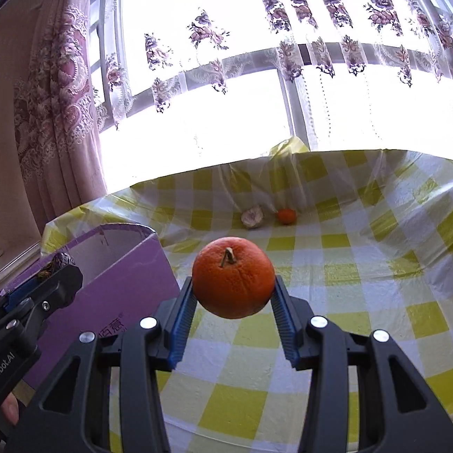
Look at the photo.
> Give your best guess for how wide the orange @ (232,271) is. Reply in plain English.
The orange @ (232,271) is roughly 0.042 m across.
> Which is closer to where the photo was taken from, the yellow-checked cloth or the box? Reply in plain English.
For the yellow-checked cloth versus the box, closer to the camera is the box.
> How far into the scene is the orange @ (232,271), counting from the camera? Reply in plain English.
The orange @ (232,271) has a depth from the camera of 0.099 m.
